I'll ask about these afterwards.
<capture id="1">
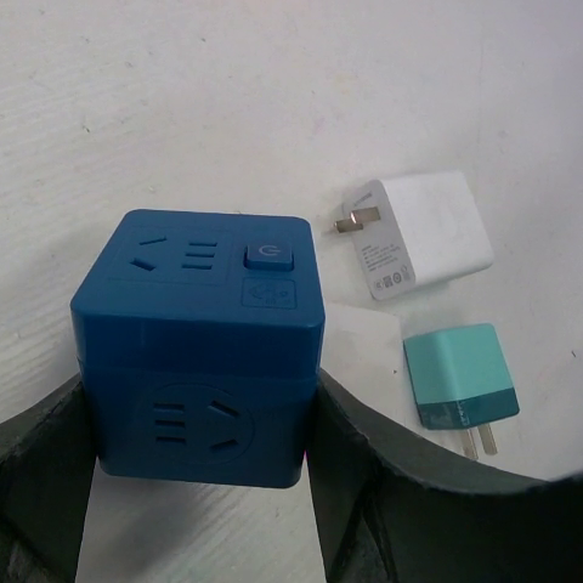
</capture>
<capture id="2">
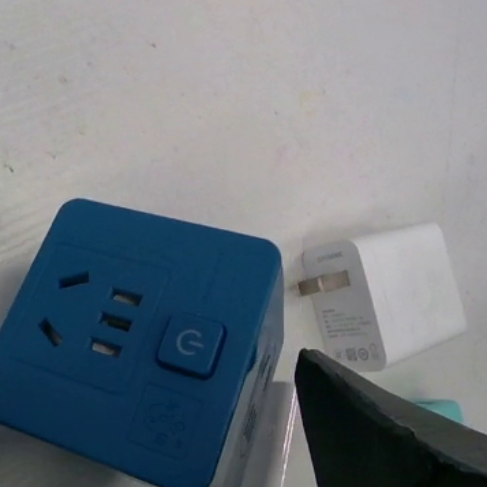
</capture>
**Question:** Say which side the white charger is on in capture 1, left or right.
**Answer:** Right.

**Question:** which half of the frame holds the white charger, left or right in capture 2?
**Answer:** Right.

